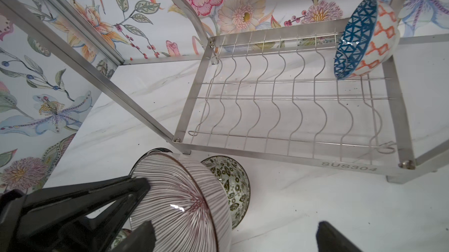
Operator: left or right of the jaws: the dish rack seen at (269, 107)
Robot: right
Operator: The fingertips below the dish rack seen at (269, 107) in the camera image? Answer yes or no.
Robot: yes
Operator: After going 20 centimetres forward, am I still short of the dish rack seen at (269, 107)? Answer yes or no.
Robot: yes
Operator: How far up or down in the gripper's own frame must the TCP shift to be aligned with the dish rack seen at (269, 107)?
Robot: 2.8 centimetres down
